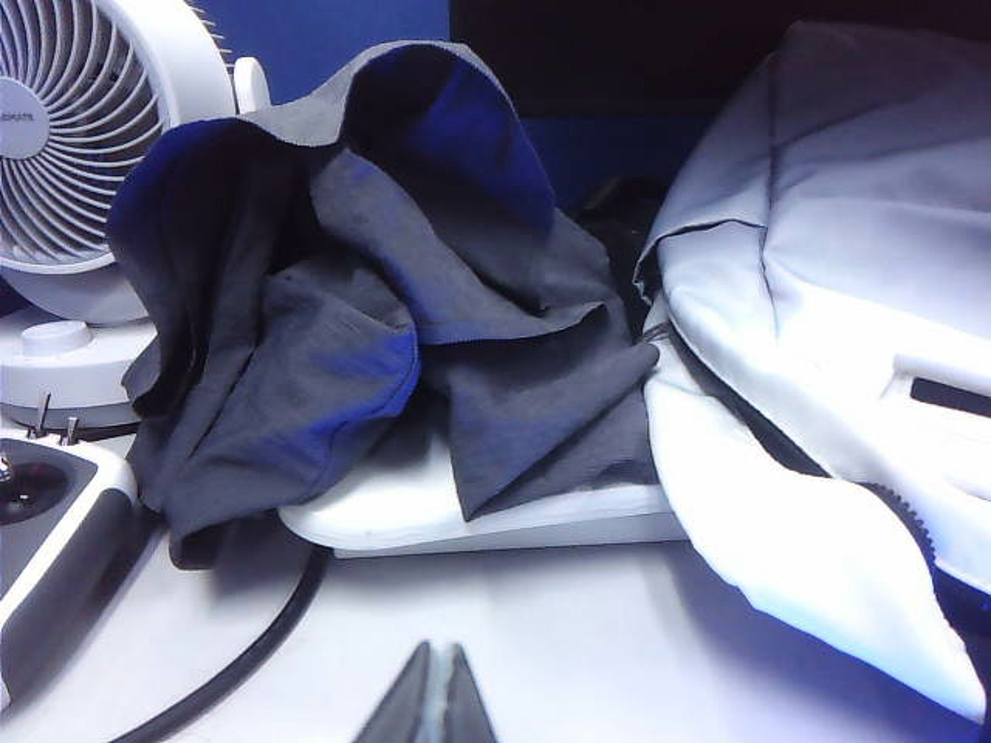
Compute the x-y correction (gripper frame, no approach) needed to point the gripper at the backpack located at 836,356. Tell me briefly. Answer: Go 6.5 in right and 3.1 in down.
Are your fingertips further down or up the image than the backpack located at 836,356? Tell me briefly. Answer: In the image, the fingertips appear further down.
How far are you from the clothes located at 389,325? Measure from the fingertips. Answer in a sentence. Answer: Distance from the claw tips to the clothes located at 389,325 is estimated at 8.7 in.
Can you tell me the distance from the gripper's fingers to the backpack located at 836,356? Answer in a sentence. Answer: The gap from the gripper tips to the backpack located at 836,356 is around 11.8 in.
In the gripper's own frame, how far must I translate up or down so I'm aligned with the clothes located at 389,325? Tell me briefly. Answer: Shift 2.0 in down.
